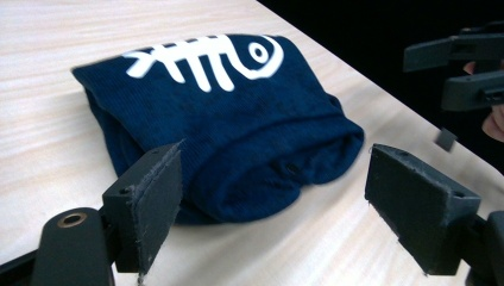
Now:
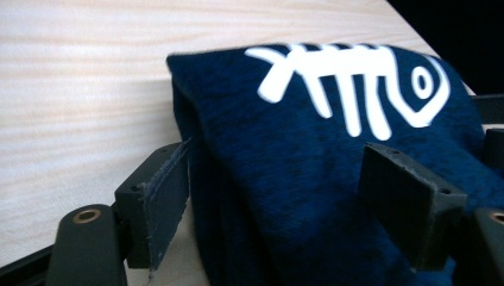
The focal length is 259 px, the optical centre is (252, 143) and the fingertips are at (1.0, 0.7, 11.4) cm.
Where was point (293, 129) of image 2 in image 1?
[158, 92]
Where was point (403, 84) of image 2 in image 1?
[242, 55]
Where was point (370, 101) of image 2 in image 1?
[216, 70]
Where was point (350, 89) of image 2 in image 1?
[198, 65]
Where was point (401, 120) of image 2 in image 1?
[243, 78]
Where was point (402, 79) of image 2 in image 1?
[241, 53]
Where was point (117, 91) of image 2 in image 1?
[46, 104]
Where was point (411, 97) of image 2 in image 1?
[251, 62]
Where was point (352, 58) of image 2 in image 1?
[198, 46]
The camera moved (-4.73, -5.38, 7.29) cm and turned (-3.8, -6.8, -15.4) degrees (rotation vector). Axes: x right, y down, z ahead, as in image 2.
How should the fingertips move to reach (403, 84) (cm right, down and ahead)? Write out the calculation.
Same point in image 1: (242, 55)
Lens distortion: small
With the camera's turn undone = (242, 55) rotated by (3.8, 6.8, 15.4) degrees = (299, 39)
Shift in x = 299 - 403 = -104 px
Pixels from centre = 299 - 252 = 47 px
Depth = (focal length * move right - pixels from centre * move ahead) / shift = (259 * (-4.73) - 47 * 7.29) / (-104) = (-1225.07 - 342.63) / (-104) = -1567.7 / (-104) = 15.1 cm
Right of the camera = (x - centre x) * depth / focal length = (403 - 252) * 15.1 / 259 = 8.8 cm
Down from the camera = (y - centre y) * depth / focal length = (84 - 143) * 15.1 / 259 = -3.4 cm
From the fingertips = (right, down, depth) - fingertips = (8.8, -3.4, 15.1) - (1.0, 0.7, 11.4) = (7.8, -4.1, 3.7) cm
Between the fingers? no
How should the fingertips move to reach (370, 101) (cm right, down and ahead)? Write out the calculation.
Same point in image 1: (216, 70)
Lens distortion: small
With the camera's turn undone = (216, 70) rotated by (3.8, 6.8, 15.4) degrees = (269, 49)
Shift in x = 269 - 370 = -101 px
Pixels from centre = 269 - 252 = 17 px
Depth = (focal length * move right - pixels from centre * move ahead) / shift = (259 * (-4.73) - 17 * 7.29) / (-101) = (-1225.07 - 123.93) / (-101) = -1349 / (-101) = 13.4 cm
Right of the camera = (x - centre x) * depth / focal length = (370 - 252) * 13.4 / 259 = 6.1 cm
Down from the camera = (y - centre y) * depth / focal length = (101 - 143) * 13.4 / 259 = -2.2 cm
From the fingertips = (right, down, depth) - fingertips = (6.1, -2.2, 13.4) - (1.0, 0.7, 11.4) = (5.1, -2.9, 2.0) cm
Between the fingers? no
